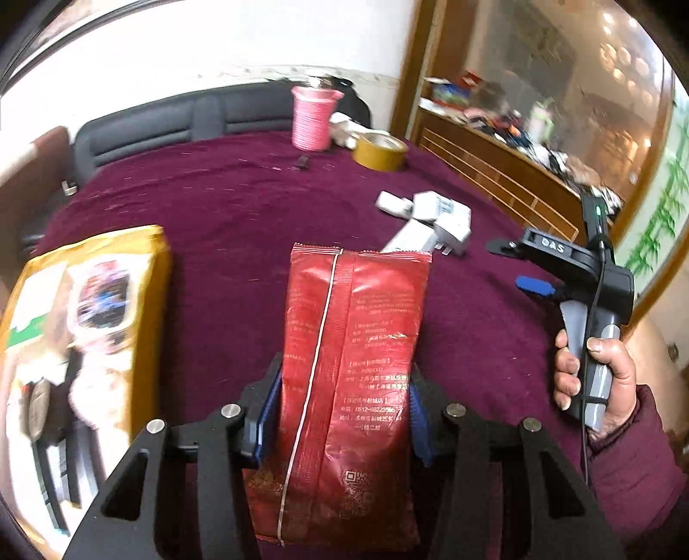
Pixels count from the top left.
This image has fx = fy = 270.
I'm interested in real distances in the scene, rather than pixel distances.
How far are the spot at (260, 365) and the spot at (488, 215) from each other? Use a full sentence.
The distance separating the spot at (260, 365) and the spot at (488, 215) is roughly 458 mm.
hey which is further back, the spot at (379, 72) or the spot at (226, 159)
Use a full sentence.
Between the spot at (379, 72) and the spot at (226, 159), the more distant from the lens is the spot at (379, 72).
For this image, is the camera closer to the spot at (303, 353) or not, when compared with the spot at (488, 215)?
yes
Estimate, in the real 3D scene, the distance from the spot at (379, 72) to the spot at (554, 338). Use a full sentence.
Measured point to point, the spot at (379, 72) and the spot at (554, 338) are 1959 mm apart.
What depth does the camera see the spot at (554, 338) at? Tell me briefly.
The spot at (554, 338) is at a depth of 245 mm.
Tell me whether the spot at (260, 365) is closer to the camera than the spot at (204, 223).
yes
